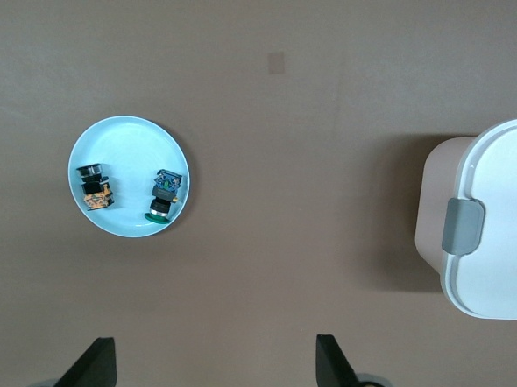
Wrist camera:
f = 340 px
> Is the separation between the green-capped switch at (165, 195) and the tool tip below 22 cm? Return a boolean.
False
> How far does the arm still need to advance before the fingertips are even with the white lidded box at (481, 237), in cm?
About 22.0 cm.
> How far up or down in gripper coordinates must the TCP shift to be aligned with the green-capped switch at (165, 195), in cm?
5.9 cm up.
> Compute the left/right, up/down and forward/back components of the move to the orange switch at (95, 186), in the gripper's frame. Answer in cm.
20.4 cm left, 7.2 cm up, 34.4 cm forward.
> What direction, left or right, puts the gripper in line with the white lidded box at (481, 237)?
Right.
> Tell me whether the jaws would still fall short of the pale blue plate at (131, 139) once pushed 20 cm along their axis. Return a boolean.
True
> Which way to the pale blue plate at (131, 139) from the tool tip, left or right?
Left.
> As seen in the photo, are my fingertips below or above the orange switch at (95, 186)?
Below.
